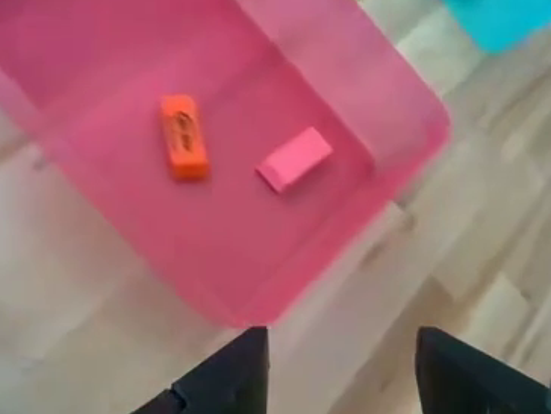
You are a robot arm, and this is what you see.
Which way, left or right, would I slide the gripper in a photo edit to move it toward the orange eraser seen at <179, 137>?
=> left
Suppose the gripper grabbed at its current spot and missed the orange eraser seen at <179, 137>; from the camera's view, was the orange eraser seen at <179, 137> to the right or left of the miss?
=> left
